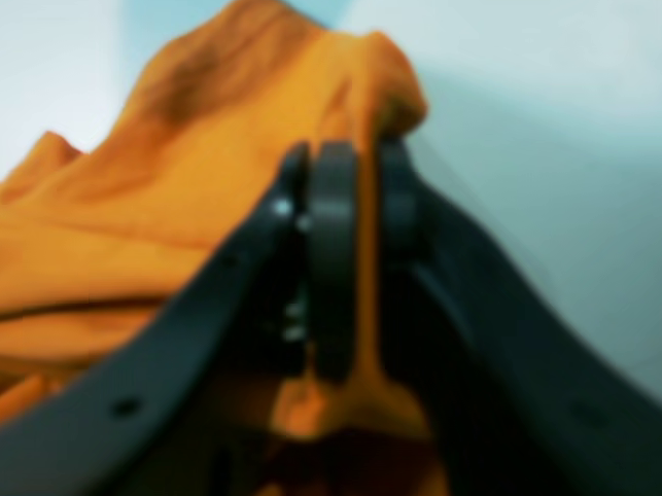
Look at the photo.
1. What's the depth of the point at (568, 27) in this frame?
16.4cm
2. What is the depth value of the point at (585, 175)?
16.2cm
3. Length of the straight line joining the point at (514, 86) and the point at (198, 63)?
9.9cm
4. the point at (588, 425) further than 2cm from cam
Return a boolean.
true
